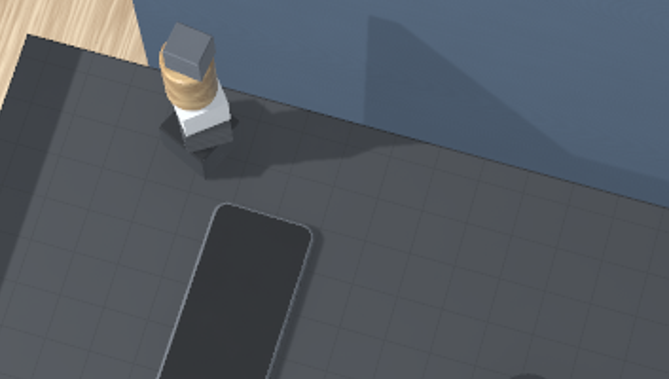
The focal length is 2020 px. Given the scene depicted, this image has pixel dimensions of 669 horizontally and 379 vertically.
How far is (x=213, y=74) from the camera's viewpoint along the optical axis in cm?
128.7

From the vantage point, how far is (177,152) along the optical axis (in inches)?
55.43

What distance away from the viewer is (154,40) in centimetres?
191.7

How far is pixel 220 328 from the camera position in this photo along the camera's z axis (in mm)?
1376

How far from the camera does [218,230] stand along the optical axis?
4.582 ft

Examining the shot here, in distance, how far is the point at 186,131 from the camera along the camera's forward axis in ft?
4.397

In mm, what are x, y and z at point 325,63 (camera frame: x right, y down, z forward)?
(-9, -115, 1844)

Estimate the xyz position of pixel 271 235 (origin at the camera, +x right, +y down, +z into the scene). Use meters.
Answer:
(-0.043, 0.032, 1.395)

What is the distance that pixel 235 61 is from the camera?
1.908 meters

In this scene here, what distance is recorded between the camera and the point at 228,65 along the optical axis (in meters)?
1.924

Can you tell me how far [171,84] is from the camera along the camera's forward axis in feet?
4.196

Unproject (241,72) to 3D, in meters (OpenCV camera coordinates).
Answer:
(-0.089, -0.112, 1.934)
